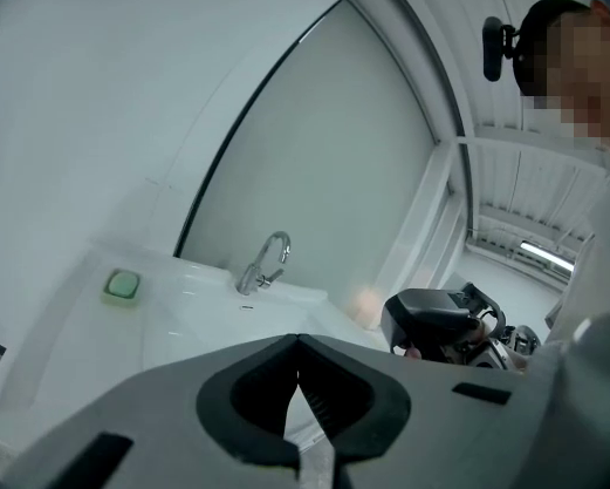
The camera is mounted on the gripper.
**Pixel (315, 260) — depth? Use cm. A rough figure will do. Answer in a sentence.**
Pixel (315, 260) appears at a camera distance of 102 cm.

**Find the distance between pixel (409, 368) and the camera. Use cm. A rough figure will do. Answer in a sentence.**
The distance from the camera to pixel (409, 368) is 6 cm.

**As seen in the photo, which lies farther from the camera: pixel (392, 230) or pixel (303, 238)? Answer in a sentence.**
Comparing pixel (392, 230) with pixel (303, 238), the object at greater depth is pixel (392, 230).

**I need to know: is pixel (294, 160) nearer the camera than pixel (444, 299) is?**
no

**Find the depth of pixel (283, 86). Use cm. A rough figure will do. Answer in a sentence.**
From where the picture was taken, pixel (283, 86) is about 60 cm away.

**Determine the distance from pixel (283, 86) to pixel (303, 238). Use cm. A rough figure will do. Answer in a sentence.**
From pixel (283, 86) to pixel (303, 238) it is 72 cm.

